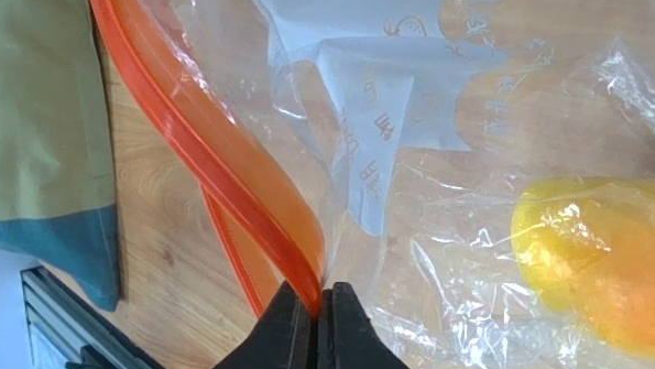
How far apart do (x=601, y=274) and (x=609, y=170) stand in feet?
0.170

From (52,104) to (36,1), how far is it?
83 millimetres

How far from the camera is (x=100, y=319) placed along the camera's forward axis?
2.448 feet

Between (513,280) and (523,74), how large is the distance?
9.1 cm

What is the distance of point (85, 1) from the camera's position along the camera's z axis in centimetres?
59.8

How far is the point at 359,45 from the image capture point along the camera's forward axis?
32.0 centimetres

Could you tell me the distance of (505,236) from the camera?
1.034ft

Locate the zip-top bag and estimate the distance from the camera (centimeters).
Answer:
(479, 264), 32.9 centimeters

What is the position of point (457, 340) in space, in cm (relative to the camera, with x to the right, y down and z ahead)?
(6.4, 7.7, 34.9)

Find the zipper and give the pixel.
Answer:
[172, 98]

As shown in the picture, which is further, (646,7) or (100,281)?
(100,281)

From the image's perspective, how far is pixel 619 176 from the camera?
270 mm

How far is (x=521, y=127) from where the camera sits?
11.85 inches

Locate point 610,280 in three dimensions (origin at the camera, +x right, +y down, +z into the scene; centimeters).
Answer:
(9.6, 3.2, 24.0)

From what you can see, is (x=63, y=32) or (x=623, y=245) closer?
(x=623, y=245)

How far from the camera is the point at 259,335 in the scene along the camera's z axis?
110 mm

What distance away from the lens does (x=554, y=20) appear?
284mm

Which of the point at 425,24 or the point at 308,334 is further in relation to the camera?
the point at 425,24

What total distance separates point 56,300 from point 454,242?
0.641 m
